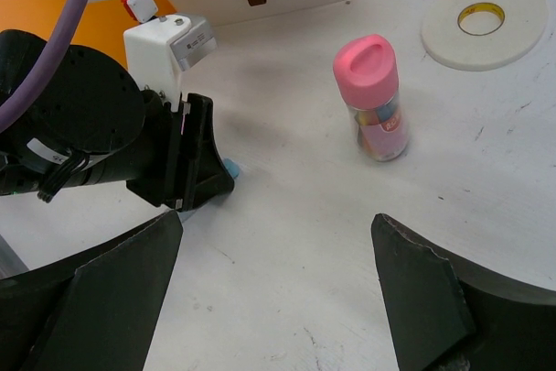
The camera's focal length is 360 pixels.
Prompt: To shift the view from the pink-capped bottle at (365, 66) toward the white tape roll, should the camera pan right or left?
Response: Right.

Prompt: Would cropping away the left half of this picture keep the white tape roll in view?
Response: Yes.

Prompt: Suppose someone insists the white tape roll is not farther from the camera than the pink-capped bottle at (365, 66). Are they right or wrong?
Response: Wrong.

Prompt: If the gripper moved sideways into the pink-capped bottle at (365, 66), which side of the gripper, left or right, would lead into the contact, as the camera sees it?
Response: Right.

